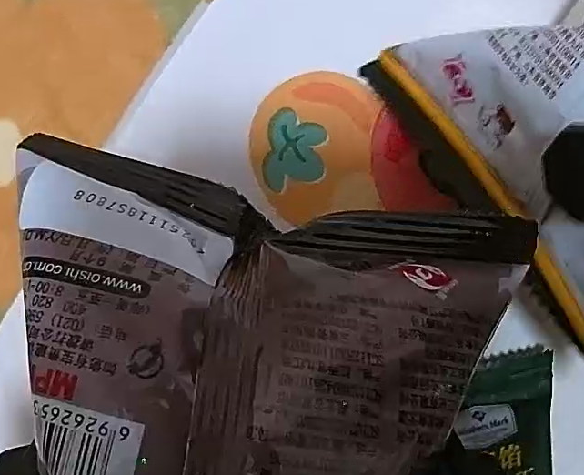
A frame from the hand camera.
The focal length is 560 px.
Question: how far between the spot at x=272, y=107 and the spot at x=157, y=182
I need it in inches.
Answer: Approx. 2.2 in.

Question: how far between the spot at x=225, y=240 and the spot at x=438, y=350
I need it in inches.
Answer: Approx. 1.7 in.

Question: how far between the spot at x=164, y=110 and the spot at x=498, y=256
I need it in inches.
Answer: Approx. 3.8 in.

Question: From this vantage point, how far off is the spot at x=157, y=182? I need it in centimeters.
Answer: Approx. 10.4 cm.

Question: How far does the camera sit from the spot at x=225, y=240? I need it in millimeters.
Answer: Approx. 101 mm.

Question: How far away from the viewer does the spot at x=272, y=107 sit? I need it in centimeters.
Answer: Approx. 14.9 cm.

